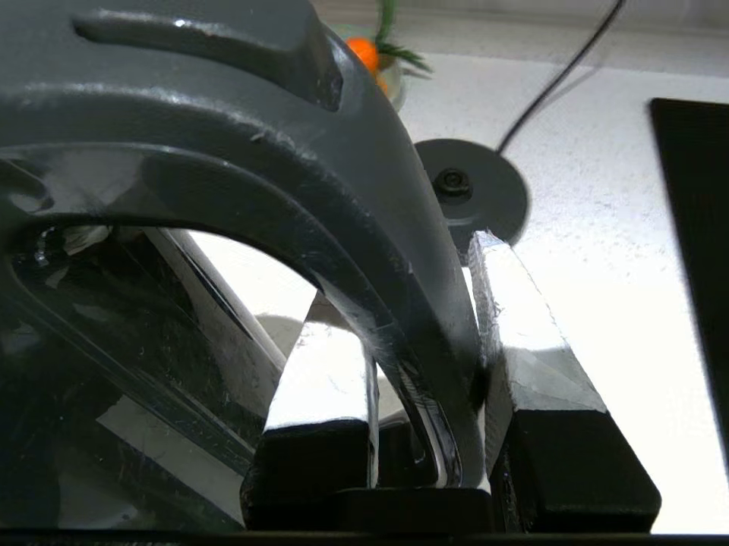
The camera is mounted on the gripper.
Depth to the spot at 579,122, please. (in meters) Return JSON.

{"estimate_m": 0.519}

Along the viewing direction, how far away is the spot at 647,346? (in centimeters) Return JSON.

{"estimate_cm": 37.4}

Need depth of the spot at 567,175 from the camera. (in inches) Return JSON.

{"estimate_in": 18.8}

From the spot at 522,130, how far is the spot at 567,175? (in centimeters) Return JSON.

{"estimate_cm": 7.3}

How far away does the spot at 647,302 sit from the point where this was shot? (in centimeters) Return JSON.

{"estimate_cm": 39.5}

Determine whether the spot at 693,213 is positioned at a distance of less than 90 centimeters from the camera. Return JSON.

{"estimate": true}

